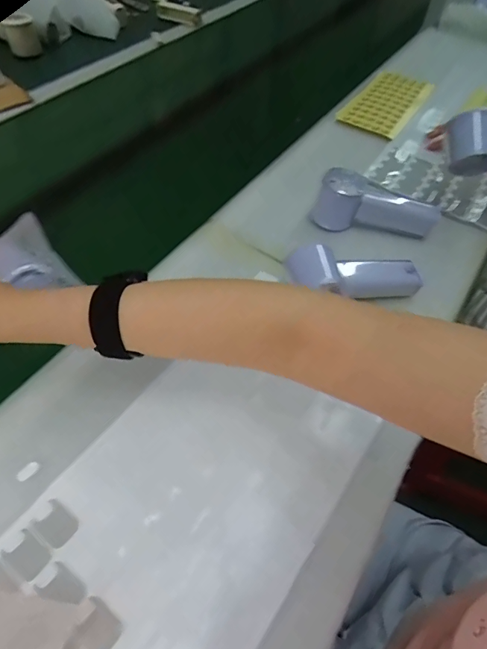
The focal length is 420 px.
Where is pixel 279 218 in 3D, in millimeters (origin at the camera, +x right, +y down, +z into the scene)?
(67, -198, 779)

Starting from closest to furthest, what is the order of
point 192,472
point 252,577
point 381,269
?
point 252,577, point 192,472, point 381,269

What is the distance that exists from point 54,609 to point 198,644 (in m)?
0.103

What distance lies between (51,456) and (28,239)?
235 millimetres

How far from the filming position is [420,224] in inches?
20.65

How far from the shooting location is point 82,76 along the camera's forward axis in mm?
746

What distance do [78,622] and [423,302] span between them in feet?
1.802

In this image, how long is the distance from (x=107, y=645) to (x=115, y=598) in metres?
0.027

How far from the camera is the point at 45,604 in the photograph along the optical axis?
11.54 inches

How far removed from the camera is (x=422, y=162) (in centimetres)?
63.3

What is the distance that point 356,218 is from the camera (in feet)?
1.738

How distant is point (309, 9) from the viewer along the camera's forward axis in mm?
1101

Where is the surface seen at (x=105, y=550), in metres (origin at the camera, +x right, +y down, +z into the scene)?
(-0.103, 0.170, 0.314)

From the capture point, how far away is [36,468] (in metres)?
0.349

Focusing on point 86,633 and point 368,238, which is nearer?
point 86,633

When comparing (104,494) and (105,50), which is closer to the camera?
(104,494)

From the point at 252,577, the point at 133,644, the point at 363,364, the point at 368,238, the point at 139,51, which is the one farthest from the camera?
the point at 139,51

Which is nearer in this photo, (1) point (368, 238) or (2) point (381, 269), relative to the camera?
(2) point (381, 269)

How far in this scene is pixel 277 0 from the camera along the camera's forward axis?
3.844 ft

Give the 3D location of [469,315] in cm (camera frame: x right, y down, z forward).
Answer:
(40.2, -1.5, 74.4)

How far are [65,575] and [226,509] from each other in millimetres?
126

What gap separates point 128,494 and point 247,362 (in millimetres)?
148

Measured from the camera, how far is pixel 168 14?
3.188 ft
